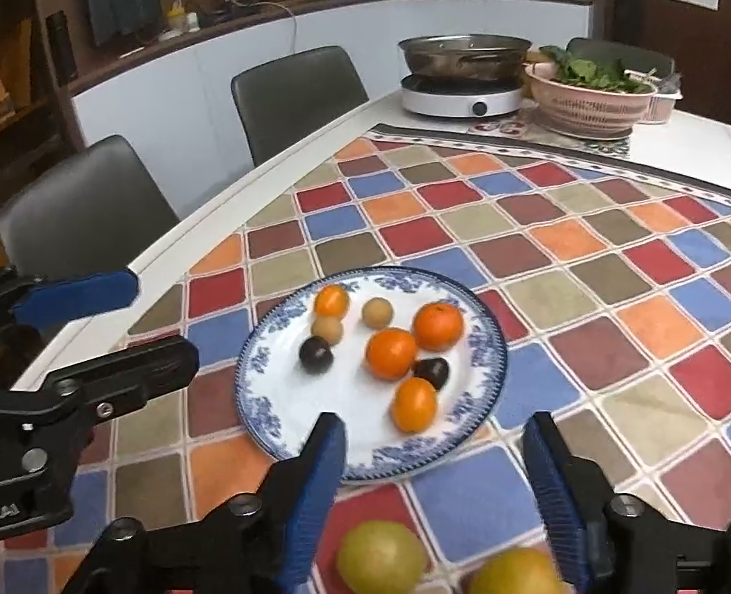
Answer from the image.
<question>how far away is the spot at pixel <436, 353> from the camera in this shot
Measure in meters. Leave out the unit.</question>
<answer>0.341</answer>
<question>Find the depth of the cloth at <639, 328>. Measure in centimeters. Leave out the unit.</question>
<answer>32.7</answer>
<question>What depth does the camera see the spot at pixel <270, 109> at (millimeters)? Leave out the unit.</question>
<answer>895</answer>
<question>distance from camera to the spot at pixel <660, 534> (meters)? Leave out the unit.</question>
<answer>0.059</answer>
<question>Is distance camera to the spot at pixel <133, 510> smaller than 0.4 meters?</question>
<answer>yep</answer>
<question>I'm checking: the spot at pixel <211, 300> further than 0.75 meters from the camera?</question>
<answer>nope</answer>
